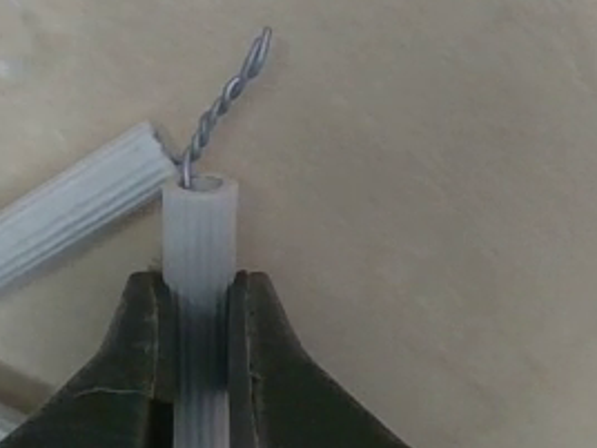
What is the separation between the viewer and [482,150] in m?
0.16

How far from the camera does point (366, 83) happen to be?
0.498 ft

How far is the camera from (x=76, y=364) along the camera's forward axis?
6.16 inches

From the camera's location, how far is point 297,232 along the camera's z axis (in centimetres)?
15.7

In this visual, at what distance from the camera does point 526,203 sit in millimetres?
162

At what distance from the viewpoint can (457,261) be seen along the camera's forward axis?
163 millimetres

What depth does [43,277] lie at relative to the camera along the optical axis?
0.495 feet

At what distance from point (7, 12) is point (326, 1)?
48 mm

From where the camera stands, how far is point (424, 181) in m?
0.16

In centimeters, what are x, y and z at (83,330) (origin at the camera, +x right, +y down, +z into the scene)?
(-3.5, 1.7, 15.5)

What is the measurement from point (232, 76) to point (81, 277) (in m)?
0.04

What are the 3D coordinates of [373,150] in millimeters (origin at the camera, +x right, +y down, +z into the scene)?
(11, -12, 155)

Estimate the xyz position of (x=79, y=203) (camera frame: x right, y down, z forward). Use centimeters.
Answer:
(-3.4, -0.3, 14.6)

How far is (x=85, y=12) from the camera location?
14.1 cm
